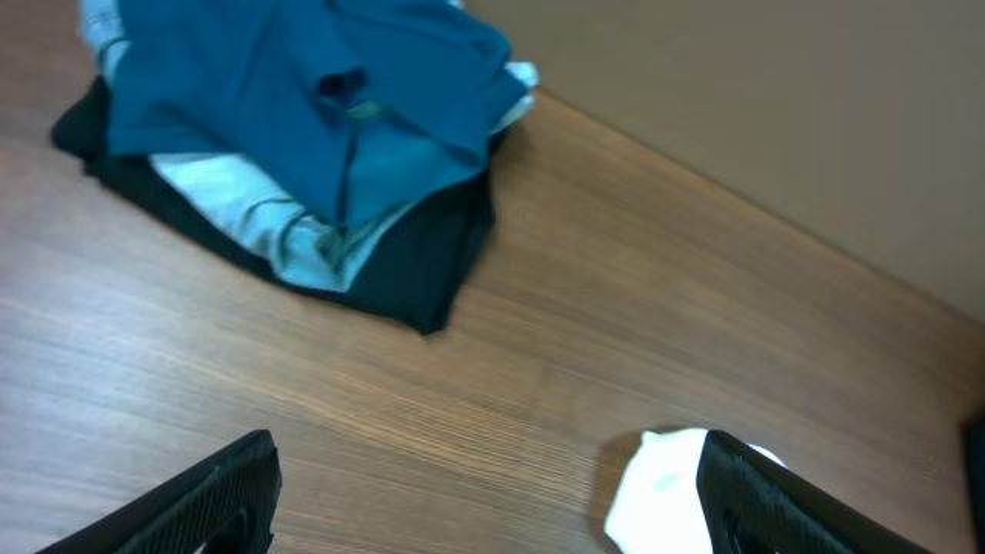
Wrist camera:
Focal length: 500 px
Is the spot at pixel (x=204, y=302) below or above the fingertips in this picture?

In the picture, the spot at pixel (x=204, y=302) is above the fingertips.

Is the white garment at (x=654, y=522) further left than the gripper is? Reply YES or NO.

NO

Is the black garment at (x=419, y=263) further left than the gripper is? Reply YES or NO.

YES

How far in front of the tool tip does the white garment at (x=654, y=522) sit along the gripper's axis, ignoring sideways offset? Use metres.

Along where the gripper points, the separation between its tips and the white garment at (x=654, y=522) is 0.194 metres.

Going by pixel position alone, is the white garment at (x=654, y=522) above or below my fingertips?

In the photo, the white garment at (x=654, y=522) is below the fingertips.

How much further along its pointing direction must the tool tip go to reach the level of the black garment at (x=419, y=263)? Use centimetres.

The fingertips would draw even with the black garment at (x=419, y=263) after a forward move of 26.6 centimetres.

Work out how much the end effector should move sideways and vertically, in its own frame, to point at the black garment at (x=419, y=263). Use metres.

To center the black garment at (x=419, y=263) on the tool axis, the gripper moves 0.055 metres to the left and 0.081 metres down.

